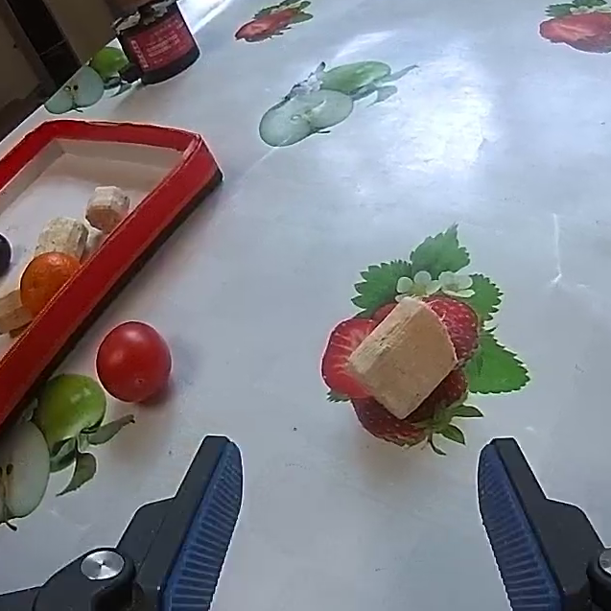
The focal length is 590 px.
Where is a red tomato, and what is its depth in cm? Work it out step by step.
Position in the image: (135, 355)
Edge pixels: (133, 321), (133, 402)
Size in pixels = 402 - 321 = 81 px
Real size: about 3.2 cm
Depth = focal length * real size / size in pixels = 590 * 3.2 / 81 = 23.3 cm
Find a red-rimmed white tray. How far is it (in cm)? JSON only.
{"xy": [87, 147], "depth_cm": 38.8}
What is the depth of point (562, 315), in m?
0.204
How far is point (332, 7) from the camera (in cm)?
45.0
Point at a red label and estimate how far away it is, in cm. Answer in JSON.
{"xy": [161, 43], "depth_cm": 43.2}
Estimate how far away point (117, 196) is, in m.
0.305
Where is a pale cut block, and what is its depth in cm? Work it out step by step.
Position in the image: (407, 355)
Edge pixels: (370, 394), (439, 320)
Size in pixels = sqrt((439 - 370)^2 + (394 - 320)^2) = 101 px
Real size: about 3.2 cm
Depth = focal length * real size / size in pixels = 590 * 3.2 / 101 = 18.7 cm
